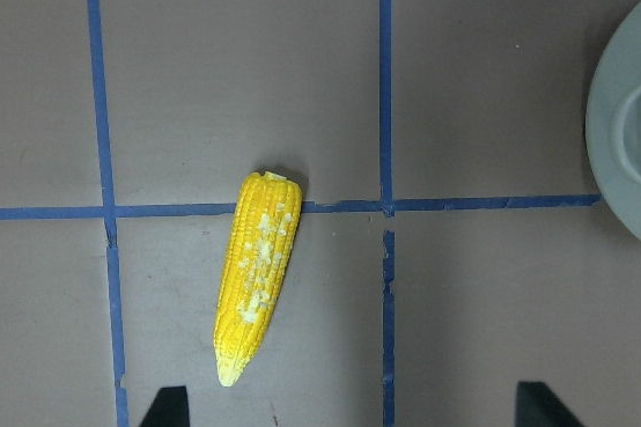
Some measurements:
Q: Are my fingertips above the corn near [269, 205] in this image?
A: No.
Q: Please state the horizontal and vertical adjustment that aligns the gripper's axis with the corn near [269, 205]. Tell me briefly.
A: Go 0.043 m left and 0.028 m up.
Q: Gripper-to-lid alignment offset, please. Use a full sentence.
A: The gripper is lined up with the lid once it moves 0.186 m right and 0.103 m up.
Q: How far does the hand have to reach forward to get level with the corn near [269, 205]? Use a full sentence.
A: Only counting the approach direction, the corn is forward of the fingertip plane by 0.258 m.
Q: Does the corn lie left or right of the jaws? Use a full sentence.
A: The lateral correction needed for the corn is to the left.
